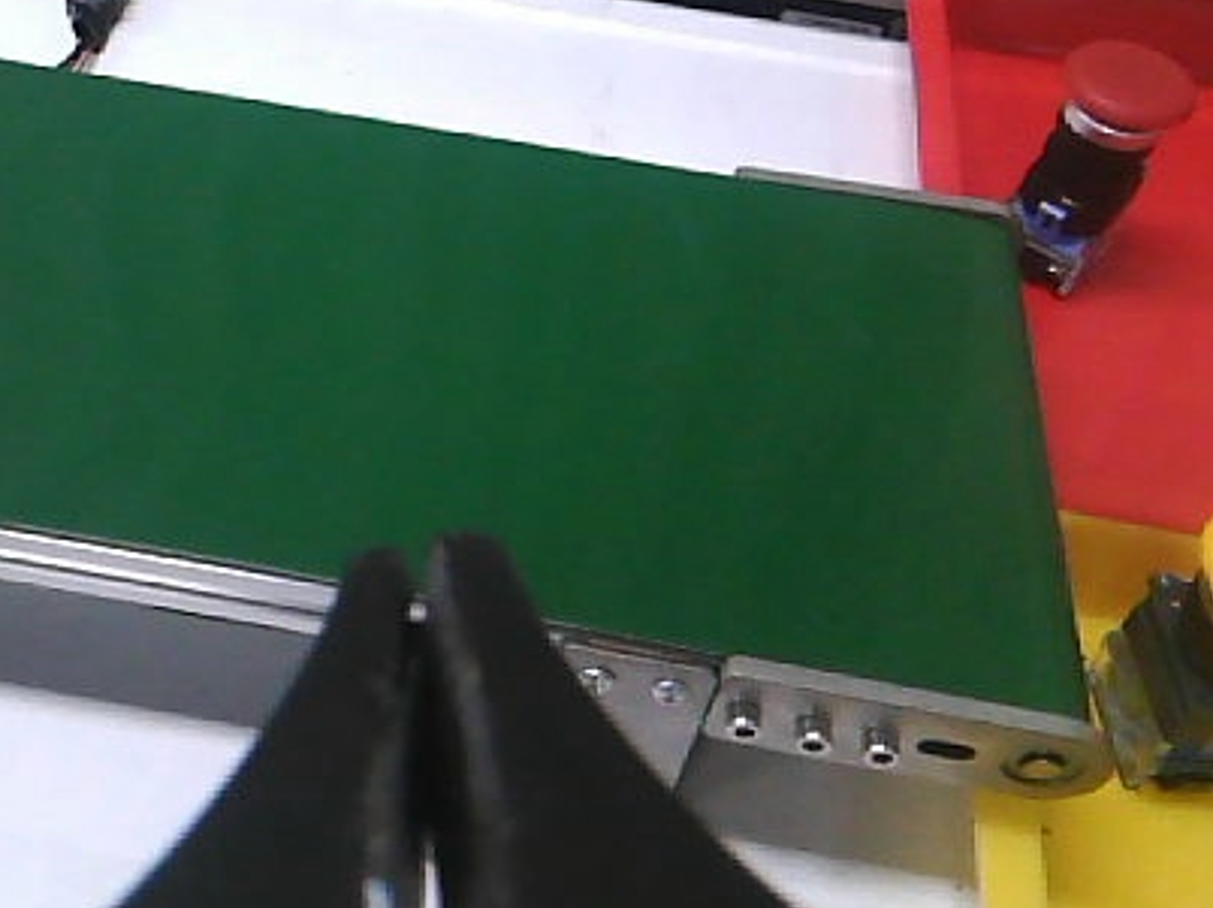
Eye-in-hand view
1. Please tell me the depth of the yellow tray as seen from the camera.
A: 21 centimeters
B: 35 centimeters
B: 35 centimeters
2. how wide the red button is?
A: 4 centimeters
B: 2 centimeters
A: 4 centimeters
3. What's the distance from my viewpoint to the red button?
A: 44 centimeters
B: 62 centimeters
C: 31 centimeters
A: 44 centimeters
